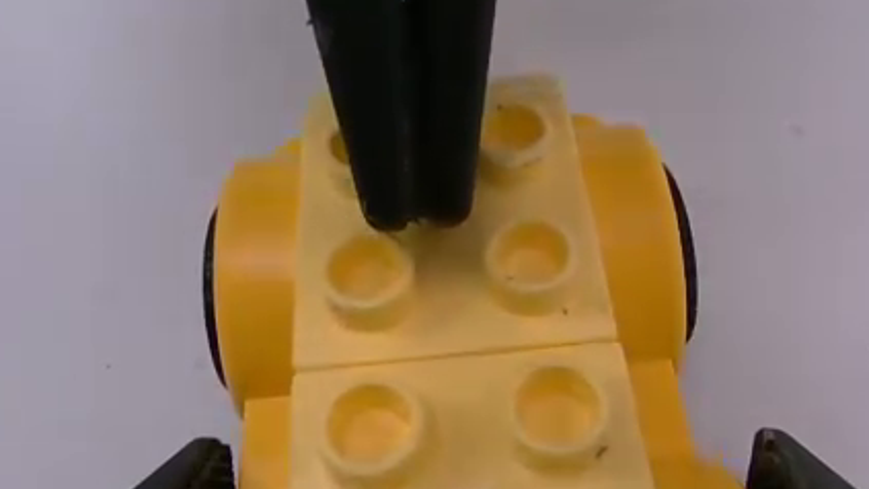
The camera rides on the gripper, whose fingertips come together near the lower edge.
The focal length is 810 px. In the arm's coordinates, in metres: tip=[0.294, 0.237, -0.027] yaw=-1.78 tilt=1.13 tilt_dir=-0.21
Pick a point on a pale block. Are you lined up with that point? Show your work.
Pale block: pixel (450, 298)
Spot straight below the gripper: (489, 483)
Error right in the picture ≈ -0.003 m
Error up in the picture ≈ 0.009 m
Picture right, in the arm's axes = (cos(yaw), sin(yaw)) = (cos(-1.78), sin(-1.78)) = (-0.208, -0.978)
Picture up, in the arm's axes = (-sin(yaw), cos(yaw)) = (0.978, -0.208)
Move = error right * picture right + error up * picture up = -0.003 * (-0.208, -0.978) + 0.009 * (0.978, -0.208) = (0.009, 0.001) m
Goal = tip + move = (0.294, 0.237) + (0.009, 0.001) = (0.303, 0.238) m
Length of the move = sqrt(0.009^2 + 0.001^2) = 0.009 m
Lined up (within 0.02 m)? 0.009 < 0.02, so yes
